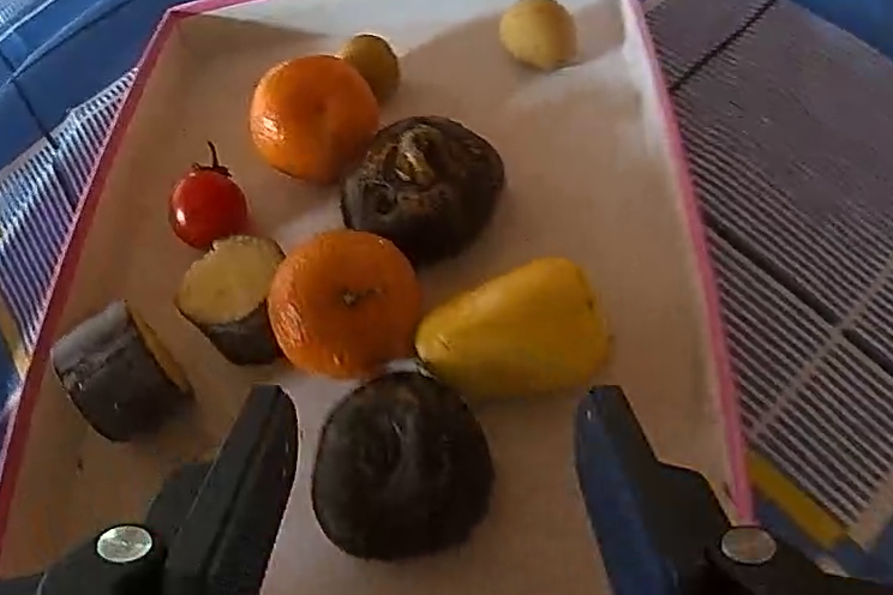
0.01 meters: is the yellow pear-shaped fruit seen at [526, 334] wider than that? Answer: Yep
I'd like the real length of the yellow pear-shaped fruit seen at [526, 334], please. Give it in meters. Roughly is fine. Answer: 0.04 meters
